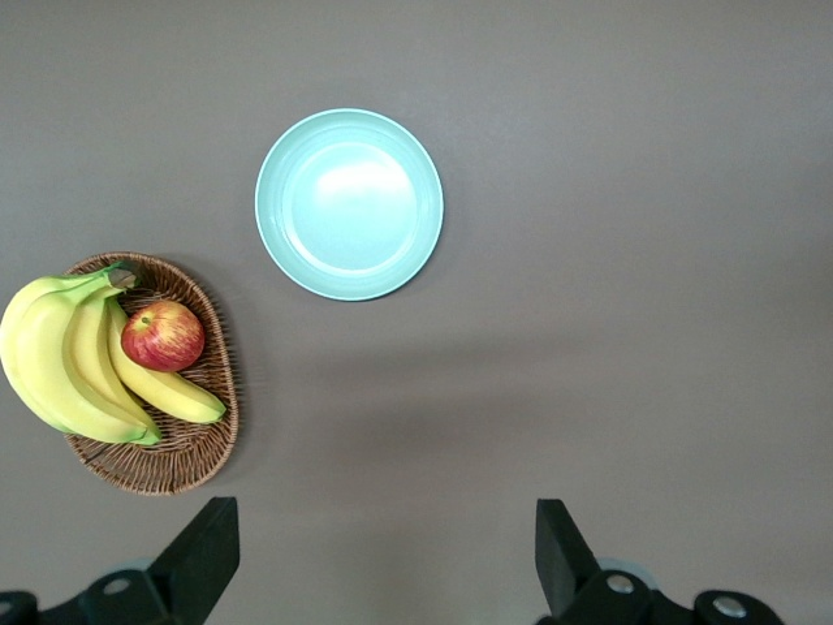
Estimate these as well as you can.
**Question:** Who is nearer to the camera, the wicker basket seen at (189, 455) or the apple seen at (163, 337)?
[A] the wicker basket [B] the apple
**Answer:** B

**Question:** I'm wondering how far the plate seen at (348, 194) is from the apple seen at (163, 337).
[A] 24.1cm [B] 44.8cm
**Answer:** A

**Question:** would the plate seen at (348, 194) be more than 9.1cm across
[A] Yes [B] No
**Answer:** A

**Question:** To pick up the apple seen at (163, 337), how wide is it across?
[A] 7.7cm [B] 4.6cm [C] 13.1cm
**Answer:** A

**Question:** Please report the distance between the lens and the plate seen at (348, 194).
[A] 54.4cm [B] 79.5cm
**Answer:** A

